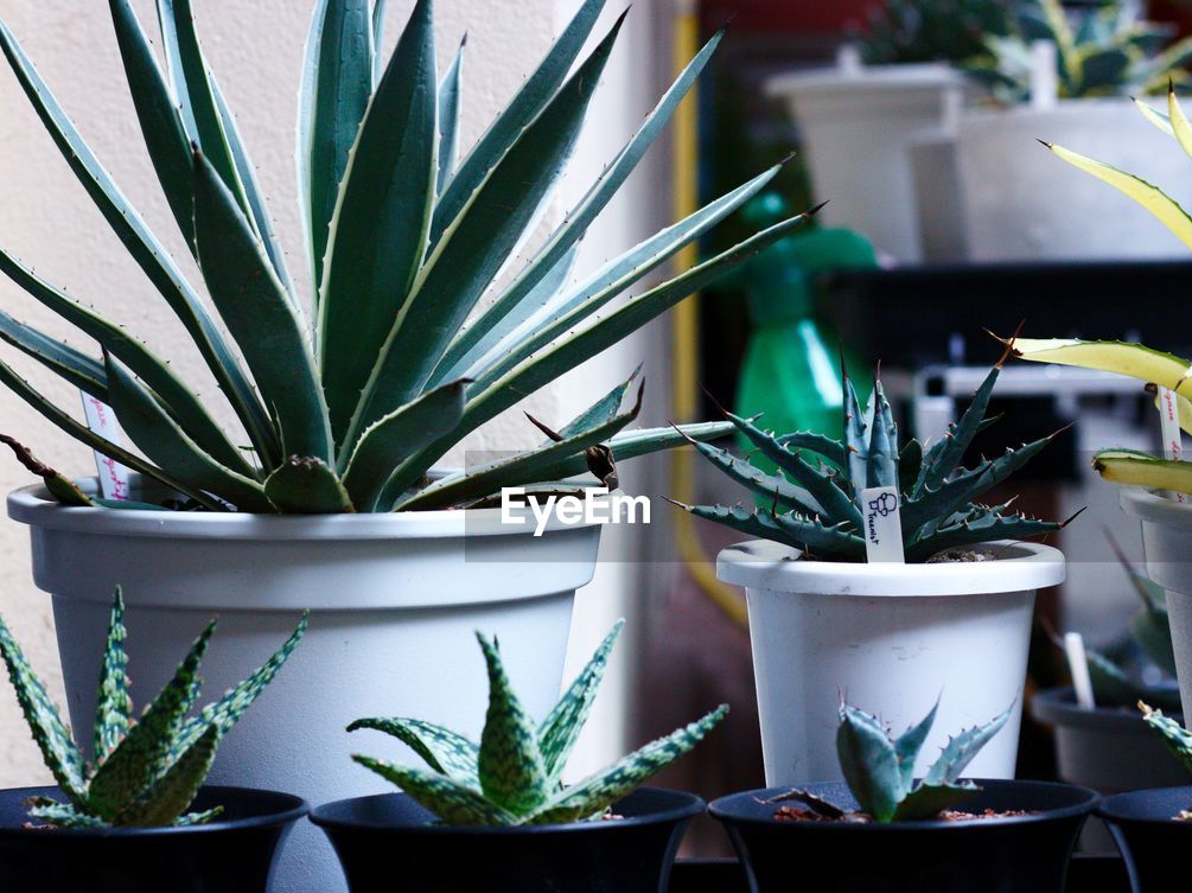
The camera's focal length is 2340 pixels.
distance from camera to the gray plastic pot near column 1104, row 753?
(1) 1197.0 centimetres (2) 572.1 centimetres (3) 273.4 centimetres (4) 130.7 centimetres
4
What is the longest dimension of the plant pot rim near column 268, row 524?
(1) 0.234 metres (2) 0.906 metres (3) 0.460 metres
1
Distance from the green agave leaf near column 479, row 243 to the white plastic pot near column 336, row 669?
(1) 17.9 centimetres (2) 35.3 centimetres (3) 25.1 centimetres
1
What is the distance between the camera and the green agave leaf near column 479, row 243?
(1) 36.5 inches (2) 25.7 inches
1
